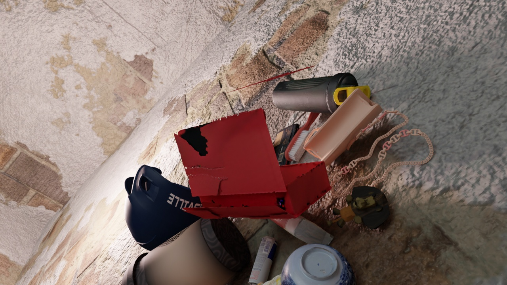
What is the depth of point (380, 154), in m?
0.625
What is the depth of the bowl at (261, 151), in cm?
93.6
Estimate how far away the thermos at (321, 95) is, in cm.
83.7
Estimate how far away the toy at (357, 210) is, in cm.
58.1
